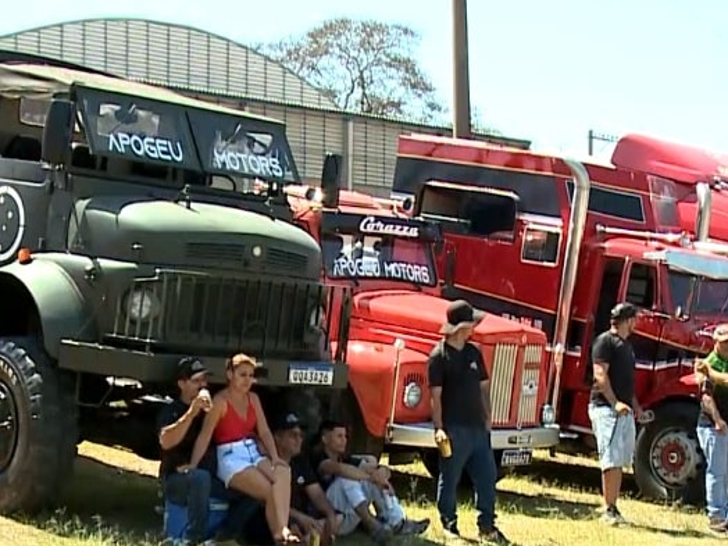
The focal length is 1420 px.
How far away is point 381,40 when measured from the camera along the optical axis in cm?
5002

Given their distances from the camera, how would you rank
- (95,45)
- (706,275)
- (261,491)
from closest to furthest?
(261,491) → (706,275) → (95,45)

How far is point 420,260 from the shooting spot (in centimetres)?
1366

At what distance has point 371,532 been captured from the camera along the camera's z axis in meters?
9.65

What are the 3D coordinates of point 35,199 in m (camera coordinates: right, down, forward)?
(-2.29, -0.51, 9.92)

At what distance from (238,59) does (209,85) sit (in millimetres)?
1655

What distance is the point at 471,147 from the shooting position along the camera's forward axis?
15010 mm

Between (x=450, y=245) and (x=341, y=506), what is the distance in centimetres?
490

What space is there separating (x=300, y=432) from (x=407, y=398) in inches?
93.3

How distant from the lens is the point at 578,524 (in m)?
11.4

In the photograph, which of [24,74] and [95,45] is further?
[95,45]

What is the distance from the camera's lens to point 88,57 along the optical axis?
101 ft

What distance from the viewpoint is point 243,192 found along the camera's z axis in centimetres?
1058

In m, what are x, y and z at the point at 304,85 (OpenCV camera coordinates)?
(-1.53, -4.85, 36.60)

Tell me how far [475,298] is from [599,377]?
125 inches

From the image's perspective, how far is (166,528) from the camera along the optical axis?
8.87 meters

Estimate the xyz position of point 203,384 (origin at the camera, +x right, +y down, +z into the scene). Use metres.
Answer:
(-1.00, 0.69, 8.90)

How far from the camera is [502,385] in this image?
12.5 meters

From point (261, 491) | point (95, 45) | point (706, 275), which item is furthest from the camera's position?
point (95, 45)

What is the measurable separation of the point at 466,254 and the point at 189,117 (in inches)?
197

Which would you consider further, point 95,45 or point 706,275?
point 95,45

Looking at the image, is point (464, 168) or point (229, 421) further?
point (464, 168)

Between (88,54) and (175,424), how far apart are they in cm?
2314
